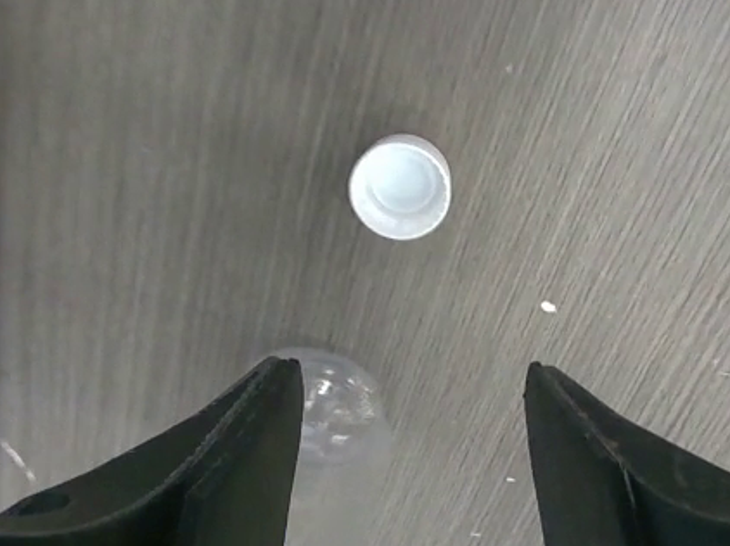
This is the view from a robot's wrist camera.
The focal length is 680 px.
How wide is the white bottle cap where the fingers would close on it? Roughly is fine.
3 cm
Range to the white bottle cap? Roughly is fine.
21 cm
